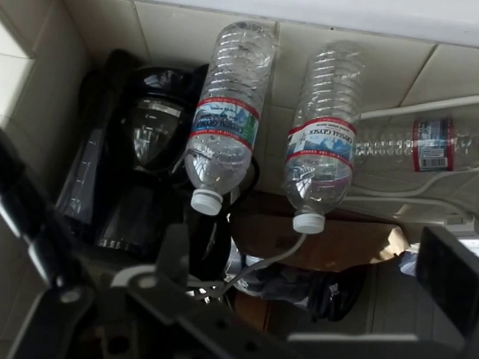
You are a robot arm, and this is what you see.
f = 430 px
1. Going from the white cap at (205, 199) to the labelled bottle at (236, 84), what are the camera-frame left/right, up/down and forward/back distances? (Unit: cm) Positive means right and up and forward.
(2.9, 11.1, 2.1)
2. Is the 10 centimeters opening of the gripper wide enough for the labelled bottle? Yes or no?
Yes
